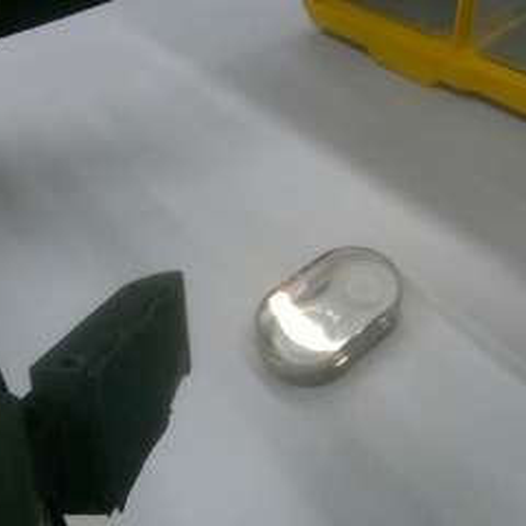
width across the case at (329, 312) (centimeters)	4.2
